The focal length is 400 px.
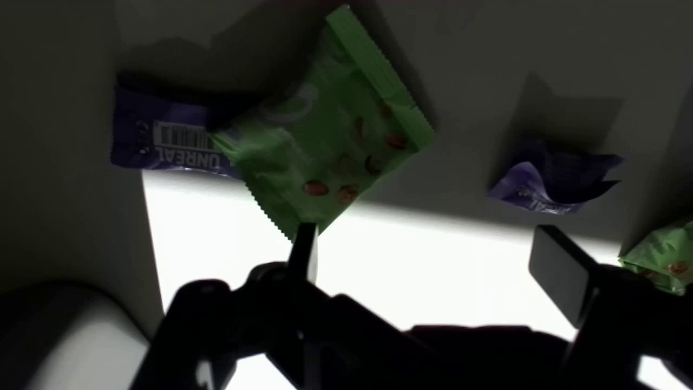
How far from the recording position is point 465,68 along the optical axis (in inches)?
8.36

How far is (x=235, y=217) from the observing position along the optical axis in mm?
241

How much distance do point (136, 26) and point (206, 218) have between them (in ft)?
0.354

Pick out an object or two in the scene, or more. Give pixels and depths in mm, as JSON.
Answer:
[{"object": "crumpled purple sachet", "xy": [542, 182], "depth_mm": 219}, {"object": "flat purple sachet", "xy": [163, 130], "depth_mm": 196}, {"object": "green sachet", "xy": [331, 130], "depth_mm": 200}]

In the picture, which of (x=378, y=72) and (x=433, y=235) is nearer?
(x=378, y=72)

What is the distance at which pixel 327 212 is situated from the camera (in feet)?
0.714

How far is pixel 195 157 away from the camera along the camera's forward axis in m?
0.205

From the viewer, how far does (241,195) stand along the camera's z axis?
235 millimetres

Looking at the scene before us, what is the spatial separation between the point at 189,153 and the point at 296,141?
0.189 feet

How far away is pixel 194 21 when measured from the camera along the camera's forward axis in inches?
7.40

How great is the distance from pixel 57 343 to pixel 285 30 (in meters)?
0.210

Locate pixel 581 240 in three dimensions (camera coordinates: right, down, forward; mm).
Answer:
(163, 31, 278)

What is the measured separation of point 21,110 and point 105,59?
5.3cm

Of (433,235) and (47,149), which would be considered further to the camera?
(433,235)

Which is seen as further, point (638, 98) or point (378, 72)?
point (638, 98)

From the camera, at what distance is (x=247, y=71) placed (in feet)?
0.661

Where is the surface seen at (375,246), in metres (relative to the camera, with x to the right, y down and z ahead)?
(0.017, 0.033, 0.262)

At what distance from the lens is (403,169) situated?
23.8 cm
